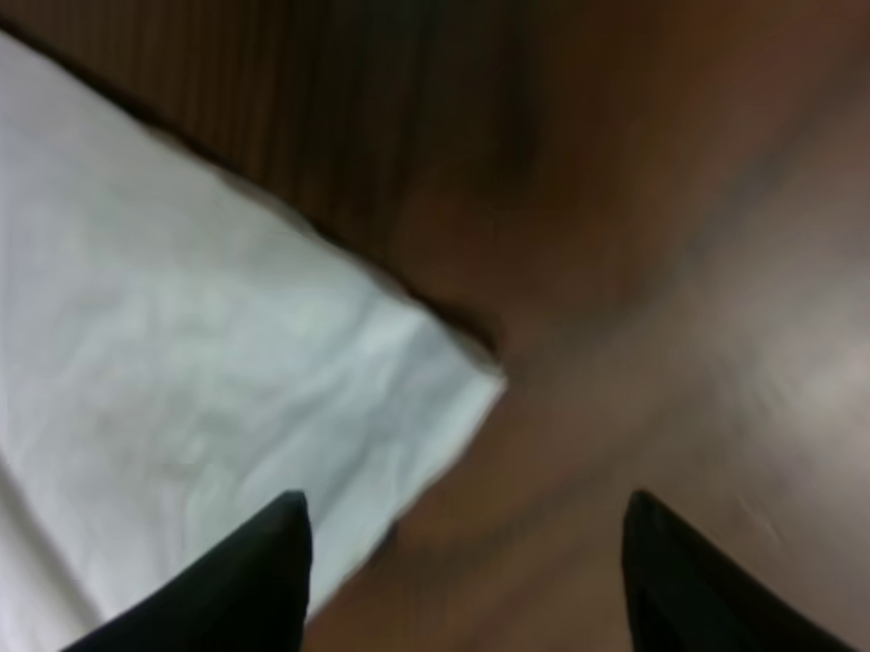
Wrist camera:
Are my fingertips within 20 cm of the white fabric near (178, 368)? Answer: Yes.
